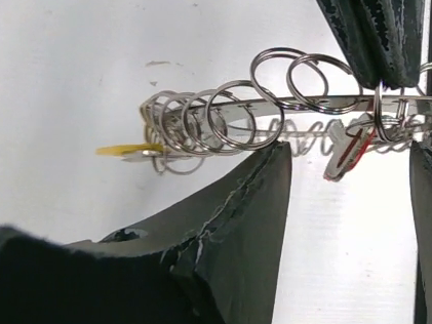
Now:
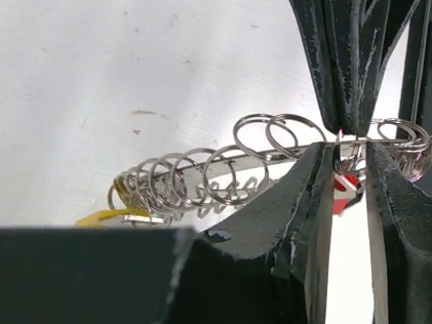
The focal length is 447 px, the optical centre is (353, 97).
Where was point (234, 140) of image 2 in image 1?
[251, 78]
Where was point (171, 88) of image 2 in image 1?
[182, 35]
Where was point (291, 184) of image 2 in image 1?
on the gripper
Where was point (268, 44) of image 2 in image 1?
out of view
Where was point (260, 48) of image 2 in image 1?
out of view
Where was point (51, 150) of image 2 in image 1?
[74, 110]
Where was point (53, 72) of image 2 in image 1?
[62, 33]
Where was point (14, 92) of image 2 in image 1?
[29, 58]
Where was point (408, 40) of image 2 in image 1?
out of view
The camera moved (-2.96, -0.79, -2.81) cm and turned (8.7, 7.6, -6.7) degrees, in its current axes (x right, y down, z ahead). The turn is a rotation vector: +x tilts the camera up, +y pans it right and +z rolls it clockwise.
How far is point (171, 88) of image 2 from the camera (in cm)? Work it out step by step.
Same point in image 1: (182, 35)
Lens distortion: small
With the camera's turn undone = (182, 35) rotated by (-8.7, -7.6, 6.7) degrees = (118, 78)
Parallax in x = 118 - 171 = -53 px
Pixels from centre = 118 - 353 = -235 px
Depth = (focal length × move right - pixels from centre × move ahead) / parallax = (447 × (-2.96) - (-235) × (-2.81)) / (-53) = (-1323.12 - 660.35) / (-53) = -1983.47 / (-53) = 37.4 cm
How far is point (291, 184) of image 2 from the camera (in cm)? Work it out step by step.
Same point in image 1: it moves with the camera, so can't triangulate
Estimated depth ≈ 10.2 cm
